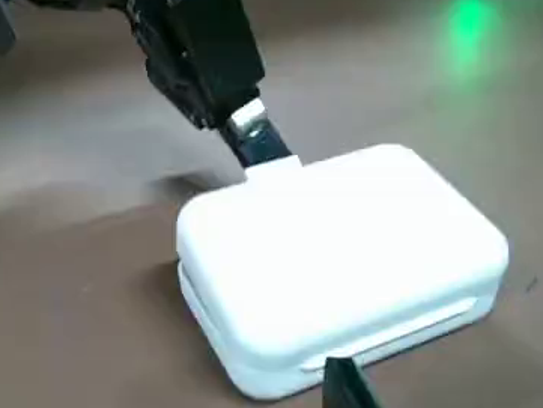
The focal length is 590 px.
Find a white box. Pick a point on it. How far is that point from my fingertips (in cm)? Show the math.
Where the fingertips would meet: pixel (155, 365), depth ≈ 15.6 cm
White box: pixel (355, 256), depth ≈ 20.0 cm
Forward = object depth - fingertip depth = 20.0 - 15.6 = 4.4 cm
Right of the fingertips ≈ 6.6 cm
Down from the fingertips ≈ -2.3 cm
Straight-line distance = √(forward² + right² + down²) = √(4.4² + 6.6² + (-2.3)²) = 8.3 cm
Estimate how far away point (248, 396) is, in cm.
20.1
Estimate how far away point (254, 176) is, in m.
0.244
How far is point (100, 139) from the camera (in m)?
0.391
